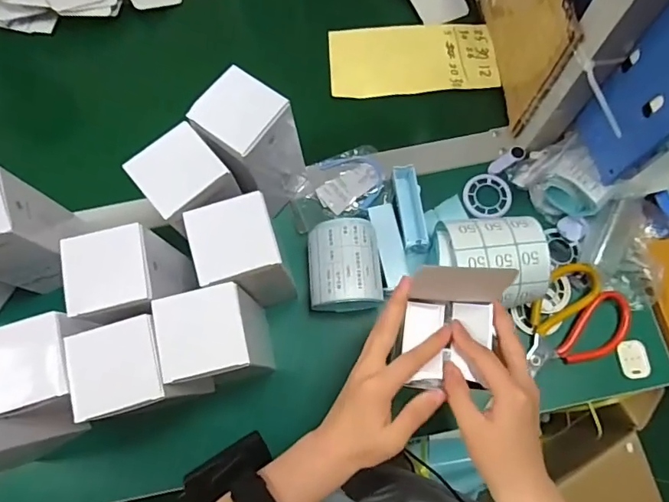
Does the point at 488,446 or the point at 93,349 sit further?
the point at 93,349

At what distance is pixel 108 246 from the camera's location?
417 millimetres

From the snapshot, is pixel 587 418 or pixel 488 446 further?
pixel 587 418

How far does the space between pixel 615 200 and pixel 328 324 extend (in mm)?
348

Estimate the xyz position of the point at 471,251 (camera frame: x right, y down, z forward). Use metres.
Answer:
(0.139, 0.000, 0.500)

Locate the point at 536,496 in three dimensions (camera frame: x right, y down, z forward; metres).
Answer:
(0.144, 0.174, 0.350)

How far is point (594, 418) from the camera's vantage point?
0.84 metres

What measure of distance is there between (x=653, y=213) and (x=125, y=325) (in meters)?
0.57

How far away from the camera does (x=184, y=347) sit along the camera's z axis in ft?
1.32

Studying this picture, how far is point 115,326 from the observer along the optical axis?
16.15 inches

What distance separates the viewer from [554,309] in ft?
1.82

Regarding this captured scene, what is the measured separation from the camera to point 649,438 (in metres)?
1.28

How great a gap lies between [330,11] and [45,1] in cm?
44.7

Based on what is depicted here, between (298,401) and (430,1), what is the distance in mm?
564

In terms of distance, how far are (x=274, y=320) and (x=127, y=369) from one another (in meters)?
0.20

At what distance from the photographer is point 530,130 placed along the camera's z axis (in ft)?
1.93

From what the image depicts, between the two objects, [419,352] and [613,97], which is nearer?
[419,352]

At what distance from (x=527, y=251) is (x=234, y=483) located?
0.35 metres

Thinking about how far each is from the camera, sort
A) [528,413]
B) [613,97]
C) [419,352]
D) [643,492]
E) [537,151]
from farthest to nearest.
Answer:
[643,492], [537,151], [613,97], [419,352], [528,413]

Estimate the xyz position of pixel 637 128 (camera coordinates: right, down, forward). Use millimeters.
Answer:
(285, -116, 464)

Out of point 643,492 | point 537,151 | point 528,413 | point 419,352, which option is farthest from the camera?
point 643,492

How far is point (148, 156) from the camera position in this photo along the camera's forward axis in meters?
0.44

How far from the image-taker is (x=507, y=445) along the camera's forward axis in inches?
13.85
